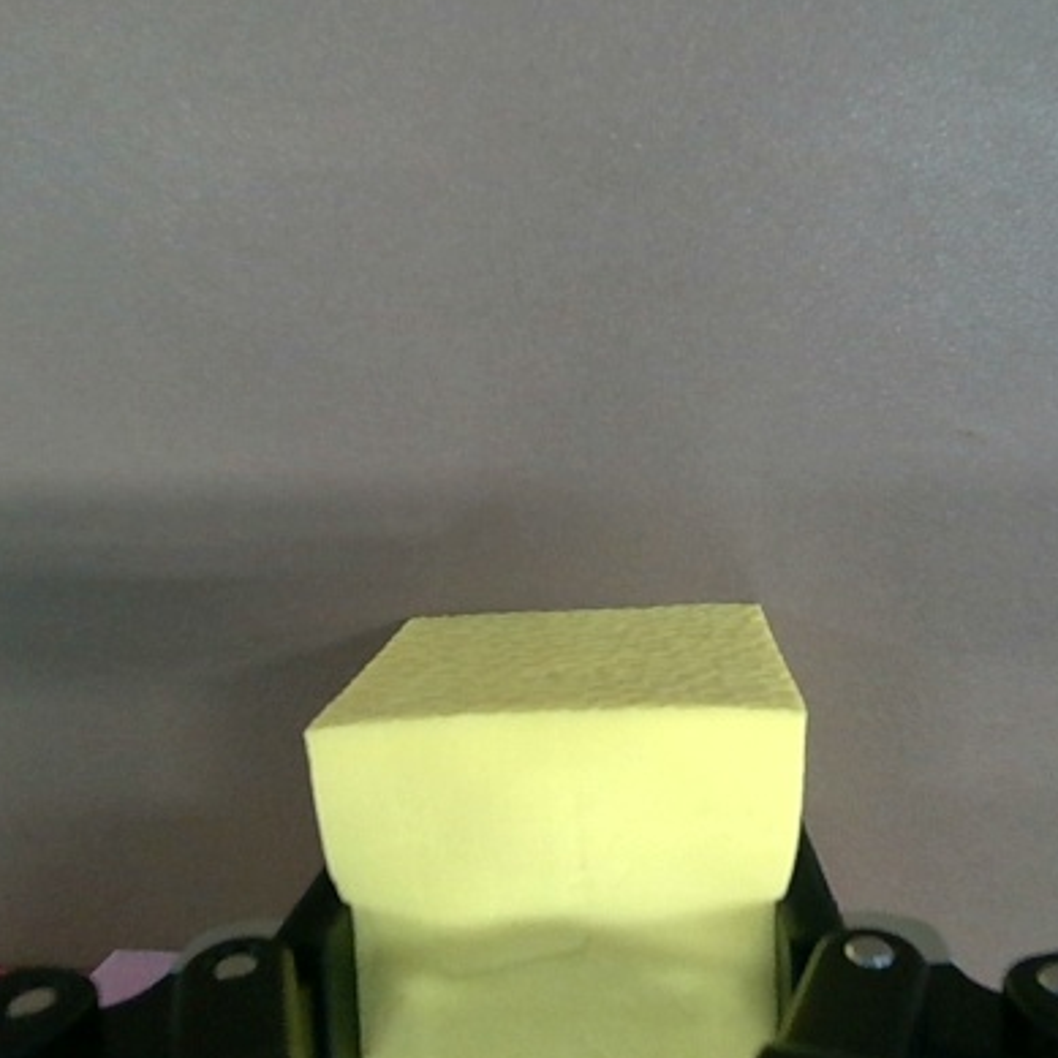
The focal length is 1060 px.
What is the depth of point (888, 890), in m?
0.187
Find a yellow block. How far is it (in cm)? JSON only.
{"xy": [561, 792], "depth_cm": 12.1}
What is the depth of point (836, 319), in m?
0.176
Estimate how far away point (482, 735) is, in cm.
12.0
